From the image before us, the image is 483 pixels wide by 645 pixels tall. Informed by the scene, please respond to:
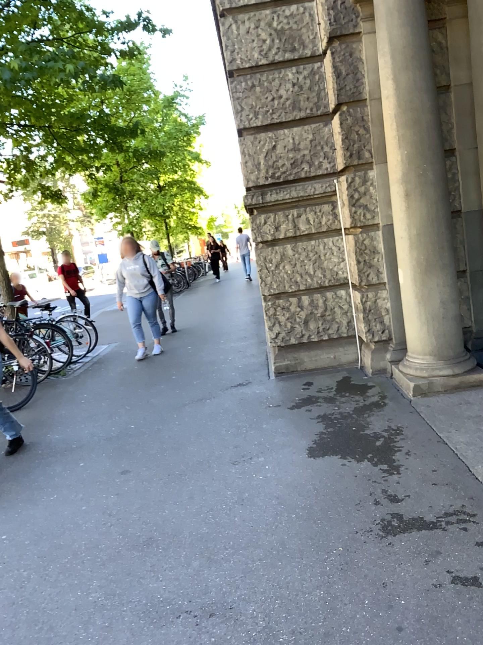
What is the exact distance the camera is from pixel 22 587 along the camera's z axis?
2.46m

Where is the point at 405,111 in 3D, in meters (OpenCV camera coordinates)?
(1.15, -1.48, 3.81)

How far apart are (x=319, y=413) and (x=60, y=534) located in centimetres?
199

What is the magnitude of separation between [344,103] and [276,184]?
2.93 feet

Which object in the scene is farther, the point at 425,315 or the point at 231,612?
the point at 425,315

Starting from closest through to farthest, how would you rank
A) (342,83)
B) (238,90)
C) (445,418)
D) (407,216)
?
(445,418) < (407,216) < (342,83) < (238,90)

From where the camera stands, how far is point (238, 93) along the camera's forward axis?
478 centimetres

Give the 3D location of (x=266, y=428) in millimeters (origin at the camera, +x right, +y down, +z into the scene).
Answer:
(176, 780, 3906)

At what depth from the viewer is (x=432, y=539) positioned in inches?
90.7

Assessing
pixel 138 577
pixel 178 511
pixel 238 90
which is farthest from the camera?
pixel 238 90

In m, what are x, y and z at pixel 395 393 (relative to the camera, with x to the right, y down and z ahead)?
(1.19, 0.56, 4.20)

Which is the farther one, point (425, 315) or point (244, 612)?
point (425, 315)

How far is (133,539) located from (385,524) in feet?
4.04

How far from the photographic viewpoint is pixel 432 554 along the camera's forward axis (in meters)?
2.21

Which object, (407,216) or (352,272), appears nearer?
(407,216)

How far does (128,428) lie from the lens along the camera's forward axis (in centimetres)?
434

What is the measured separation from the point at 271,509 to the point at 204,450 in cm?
100

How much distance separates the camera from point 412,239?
13.1 feet

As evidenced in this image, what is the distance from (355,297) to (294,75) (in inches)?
79.2

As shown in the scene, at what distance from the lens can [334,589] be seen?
2105 mm

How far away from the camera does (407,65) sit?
377 centimetres

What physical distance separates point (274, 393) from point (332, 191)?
1.91 metres

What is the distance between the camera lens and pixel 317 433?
366 cm
